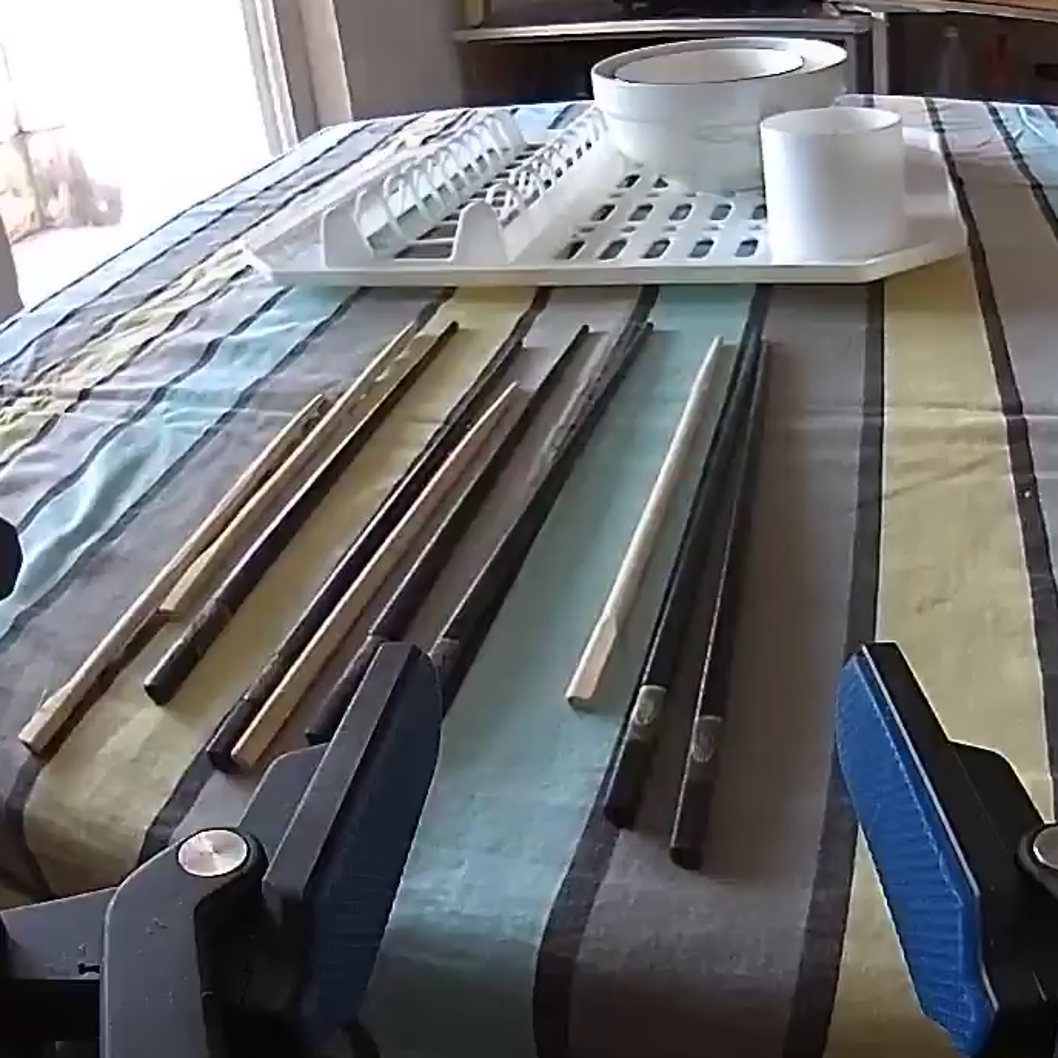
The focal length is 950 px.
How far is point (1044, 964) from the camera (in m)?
0.07
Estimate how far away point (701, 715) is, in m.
0.21
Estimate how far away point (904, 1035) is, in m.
0.15
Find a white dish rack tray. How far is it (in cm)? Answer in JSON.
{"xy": [470, 219], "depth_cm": 45.8}
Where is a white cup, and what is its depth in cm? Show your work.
Pixel: (830, 157)
Endpoints: (766, 189), (904, 178)
Span in the image = √((904 − 766)² + (189 − 178)²) = 138 px
Physical span ≈ 6.4 cm
Depth = focal length × physical span / span in the image = 950 × 6.4 / 138 = 44.1 cm
